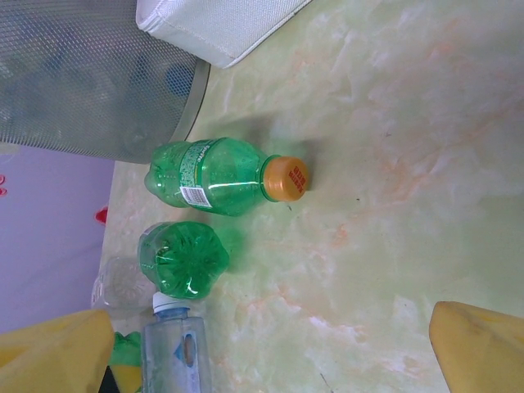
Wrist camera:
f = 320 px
If the image is covered over from the bottom upward, is the orange-capped green plastic bottle at (224, 176) hidden before the white cap at (162, 302)? no
If the image were displayed upside down on a monitor, which of the orange-capped green plastic bottle at (224, 176) or the white cap at (162, 302) would a viewer see further up the screen? the white cap
Someone facing the camera is told to glance toward the white cap at (162, 302). With 12 o'clock straight ahead, should they glance nearer 3 o'clock or 9 o'clock? 3 o'clock
